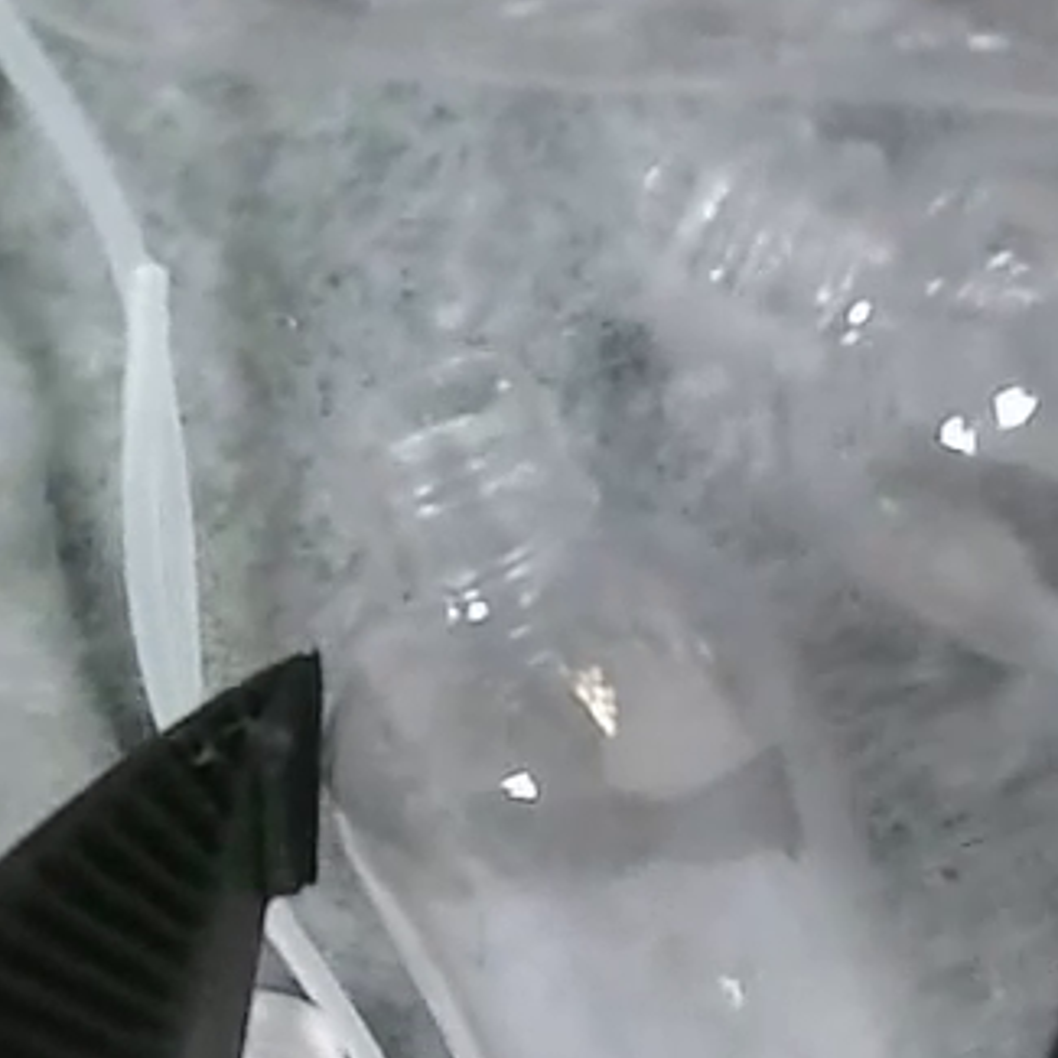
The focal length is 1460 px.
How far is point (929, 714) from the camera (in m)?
0.147
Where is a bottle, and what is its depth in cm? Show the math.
Position in the image: (590, 805)
Edges: (395, 940), (816, 734)
Apparent span = sqrt((816 - 395)^2 + (940 - 734)^2) = 469 px
Physical span: about 4.6 cm
Distance = focal length * physical span / apparent span = 1460 * 4.6 / 469 = 14.3 cm
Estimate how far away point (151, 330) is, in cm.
13.1
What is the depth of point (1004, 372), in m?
0.135
